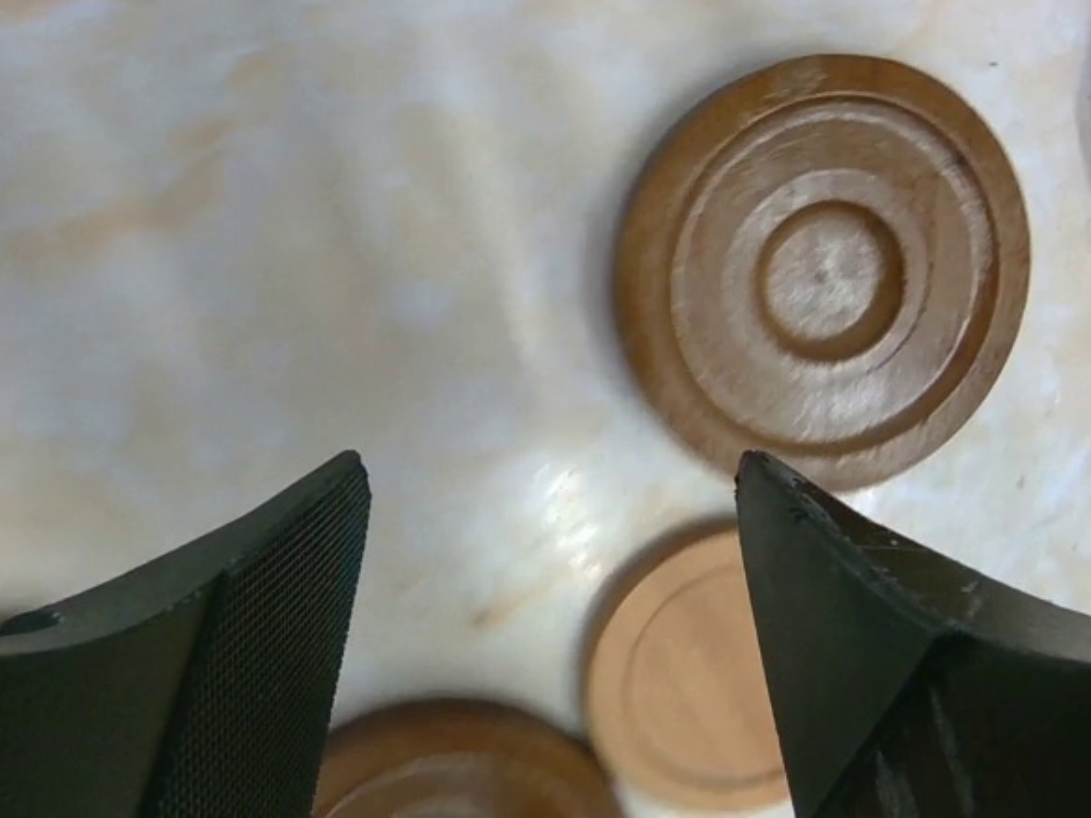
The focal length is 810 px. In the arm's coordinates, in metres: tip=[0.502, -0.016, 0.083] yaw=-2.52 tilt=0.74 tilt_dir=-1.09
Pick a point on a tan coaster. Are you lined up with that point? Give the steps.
Tan coaster: pixel (821, 262)
Where the gripper would land if lowered vertically: (523, 416)
Offset right in the picture ≈ 0.077 m
Offset up in the picture ≈ 0.038 m
Picture right, in the arm's axes = (cos(yaw), sin(yaw)) = (cos(-2.52), sin(-2.52)) = (-0.813, -0.582)
Picture up, in the arm's axes = (-sin(yaw), cos(yaw)) = (0.582, -0.813)
Move = offset right × picture right + offset up × picture up = 0.077 × (-0.813, -0.582) + 0.038 × (0.582, -0.813) = (-0.040, -0.076) m
Goal = tip + move = (0.502, -0.016) + (-0.040, -0.076) = (0.462, -0.092) m
Distance to move = √((-0.040)² + (-0.076)²) = 0.086 m
Lined up (within 0.02 m)? 0.086 ≥ 0.02, so no
